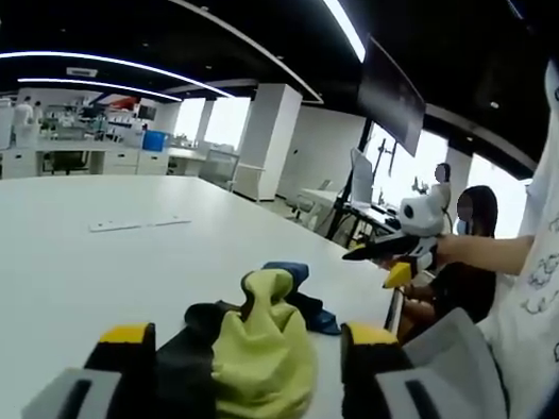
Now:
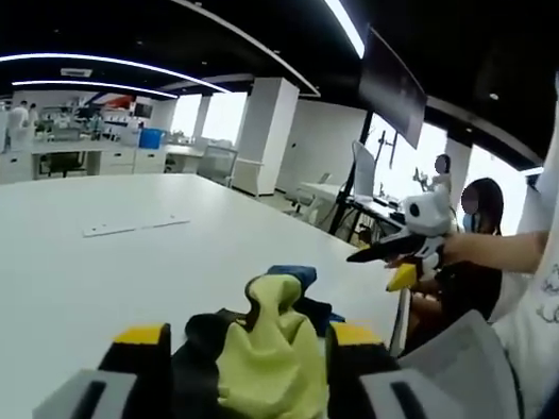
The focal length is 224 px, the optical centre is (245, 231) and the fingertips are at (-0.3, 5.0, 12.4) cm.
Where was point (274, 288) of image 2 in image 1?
[268, 281]
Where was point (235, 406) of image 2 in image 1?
[227, 382]
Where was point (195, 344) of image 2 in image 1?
[194, 329]
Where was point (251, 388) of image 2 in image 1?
[243, 368]
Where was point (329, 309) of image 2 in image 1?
[321, 306]
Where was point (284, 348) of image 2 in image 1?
[275, 334]
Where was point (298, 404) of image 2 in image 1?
[285, 387]
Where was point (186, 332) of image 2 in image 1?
[186, 319]
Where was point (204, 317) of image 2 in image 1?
[203, 306]
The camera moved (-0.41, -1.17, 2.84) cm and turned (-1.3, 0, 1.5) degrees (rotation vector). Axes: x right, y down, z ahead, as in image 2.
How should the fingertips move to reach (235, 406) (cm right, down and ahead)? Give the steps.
In image 1: (227, 382)
Lens distortion: too large to triangulate
Depth ≈ 13.8 cm
Right of the camera ≈ -0.8 cm
Down from the camera ≈ 14.0 cm
From the fingertips = (right, down, depth) - fingertips = (-0.8, 14.0, 13.8) - (-0.3, 5.0, 12.4) = (-0.5, 9.0, 1.4) cm
If I closed now, would that point be between the fingertips? no
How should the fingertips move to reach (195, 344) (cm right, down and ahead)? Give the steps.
In image 1: (194, 329)
Lens distortion: too large to triangulate
Depth ≈ 24.1 cm
Right of the camera ≈ -6.0 cm
Down from the camera ≈ 13.6 cm
From the fingertips = (right, down, depth) - fingertips = (-6.0, 13.6, 24.1) - (-0.3, 5.0, 12.4) = (-5.7, 8.6, 11.7) cm
If I closed now, would that point be between the fingertips? no
